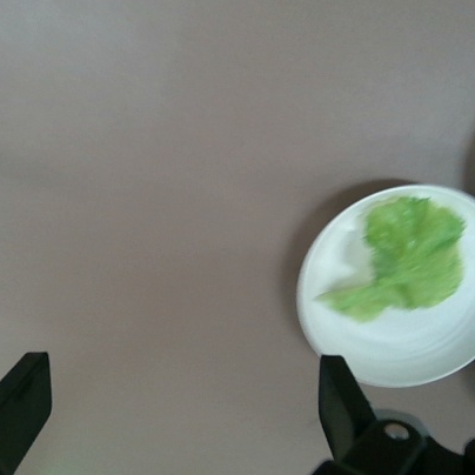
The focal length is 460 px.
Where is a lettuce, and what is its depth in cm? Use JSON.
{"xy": [412, 236], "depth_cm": 47.3}
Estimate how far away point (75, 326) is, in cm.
52.2
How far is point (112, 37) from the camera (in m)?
0.448
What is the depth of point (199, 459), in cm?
55.8
